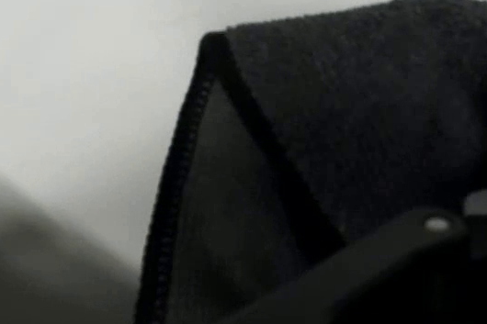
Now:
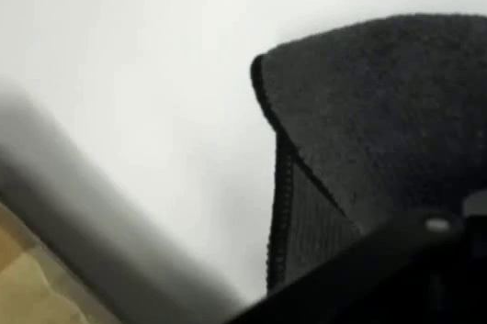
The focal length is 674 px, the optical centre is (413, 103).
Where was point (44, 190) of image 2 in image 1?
out of view
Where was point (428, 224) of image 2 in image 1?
on the gripper
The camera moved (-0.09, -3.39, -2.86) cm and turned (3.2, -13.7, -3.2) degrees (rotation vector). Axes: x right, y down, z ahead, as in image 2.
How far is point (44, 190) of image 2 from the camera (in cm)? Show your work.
Match in image 1: out of view, so can't triangulate
Depth by eye ≈ 25.8 cm
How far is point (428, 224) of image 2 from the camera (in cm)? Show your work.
Match in image 1: it moves with the camera, so can't triangulate
Depth by eye ≈ 11.9 cm
